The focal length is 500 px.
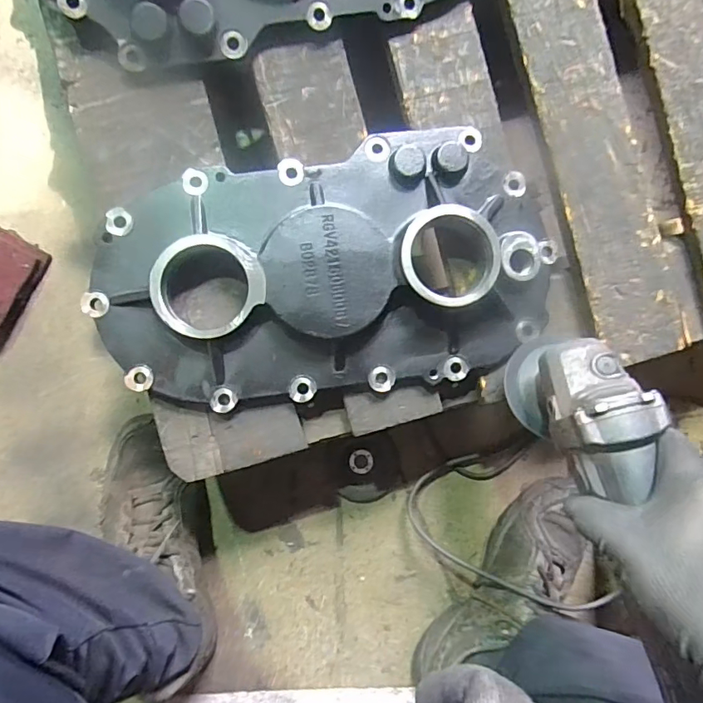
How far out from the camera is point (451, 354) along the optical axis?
0.462 metres

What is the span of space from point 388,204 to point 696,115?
319 mm

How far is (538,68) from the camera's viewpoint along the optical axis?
0.478 metres

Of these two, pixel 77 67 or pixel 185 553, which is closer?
pixel 77 67

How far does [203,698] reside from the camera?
57.5cm

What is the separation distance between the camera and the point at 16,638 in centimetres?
21.8

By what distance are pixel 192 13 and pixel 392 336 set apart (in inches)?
12.67

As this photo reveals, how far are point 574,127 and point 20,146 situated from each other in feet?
1.957

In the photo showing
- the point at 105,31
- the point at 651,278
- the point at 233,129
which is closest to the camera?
the point at 105,31

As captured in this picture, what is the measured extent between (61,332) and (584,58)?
622mm

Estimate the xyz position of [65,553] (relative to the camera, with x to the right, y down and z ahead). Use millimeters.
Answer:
(-207, 145, 365)

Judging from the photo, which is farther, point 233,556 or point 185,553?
point 233,556

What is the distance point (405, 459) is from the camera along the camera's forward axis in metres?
0.613

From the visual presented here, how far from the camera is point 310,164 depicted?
463 mm

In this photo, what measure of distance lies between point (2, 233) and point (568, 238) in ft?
1.979

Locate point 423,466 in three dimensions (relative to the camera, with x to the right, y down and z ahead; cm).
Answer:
(8.8, 14.1, 61.8)

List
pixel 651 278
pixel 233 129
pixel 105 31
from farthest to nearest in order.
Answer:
pixel 233 129 → pixel 651 278 → pixel 105 31

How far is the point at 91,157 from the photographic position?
445 mm

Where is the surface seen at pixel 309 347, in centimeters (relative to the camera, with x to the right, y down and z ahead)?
(-3.7, -0.3, 44.8)

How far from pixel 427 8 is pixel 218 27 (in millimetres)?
190

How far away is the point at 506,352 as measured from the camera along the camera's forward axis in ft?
1.519

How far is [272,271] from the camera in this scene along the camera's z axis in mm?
427

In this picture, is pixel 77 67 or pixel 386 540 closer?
pixel 77 67
